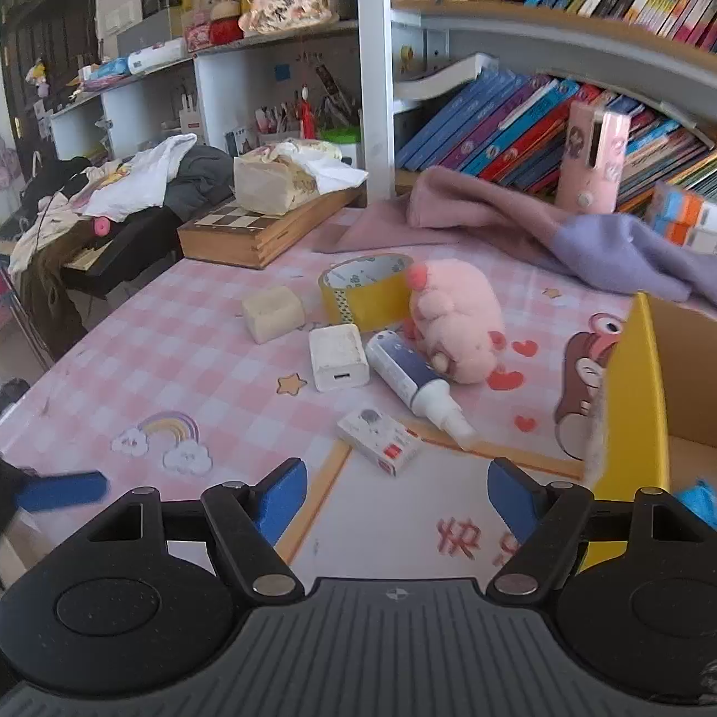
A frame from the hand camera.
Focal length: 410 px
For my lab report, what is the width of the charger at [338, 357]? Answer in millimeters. 43 millimeters
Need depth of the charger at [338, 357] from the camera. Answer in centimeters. 33 centimeters
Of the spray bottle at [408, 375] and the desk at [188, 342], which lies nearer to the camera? the spray bottle
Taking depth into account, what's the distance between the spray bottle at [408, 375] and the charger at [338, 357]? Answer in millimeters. 62 millimeters
